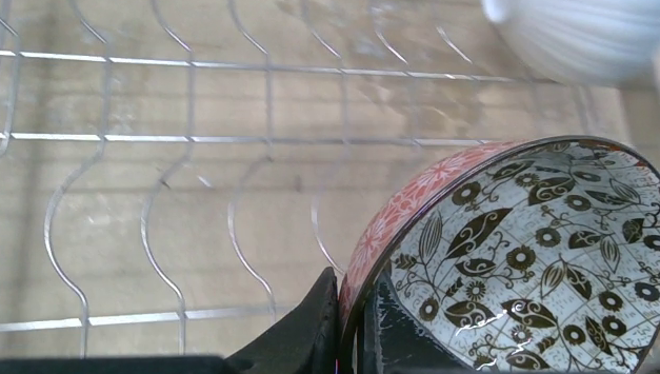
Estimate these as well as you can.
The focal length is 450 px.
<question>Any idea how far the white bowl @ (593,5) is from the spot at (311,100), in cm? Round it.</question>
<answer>Somewhere around 17 cm.</answer>
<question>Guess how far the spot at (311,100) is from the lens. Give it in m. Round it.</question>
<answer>That's 0.29 m.</answer>
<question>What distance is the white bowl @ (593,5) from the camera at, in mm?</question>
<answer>Maybe 192 mm.</answer>
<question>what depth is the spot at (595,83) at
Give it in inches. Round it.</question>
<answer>About 9 in from the camera.</answer>
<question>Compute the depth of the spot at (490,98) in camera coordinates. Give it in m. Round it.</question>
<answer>I'd say 0.31 m.</answer>
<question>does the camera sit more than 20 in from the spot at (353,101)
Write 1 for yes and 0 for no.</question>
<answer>0</answer>
